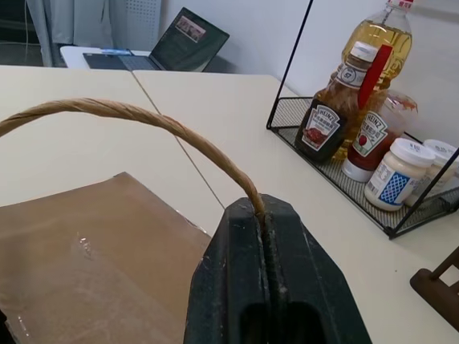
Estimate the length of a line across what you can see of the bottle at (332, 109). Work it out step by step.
Real span ≈ 18.6 cm
Edges: (308, 157), (367, 45)
Apparent span = √((367 - 308)² + (157 - 45)²) = 127 px
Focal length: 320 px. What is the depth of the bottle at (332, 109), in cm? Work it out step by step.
Distance from the camera = focal length × real span / apparent span = 320 × 18.6 / 127 = 46.9 cm
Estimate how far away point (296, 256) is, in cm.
6.6
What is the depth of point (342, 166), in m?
0.534
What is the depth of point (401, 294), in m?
0.346
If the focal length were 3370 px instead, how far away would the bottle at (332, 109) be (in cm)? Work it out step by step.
Distance from the camera = focal length × real span / apparent span = 3370 × 18.6 / 127 = 493.6 cm
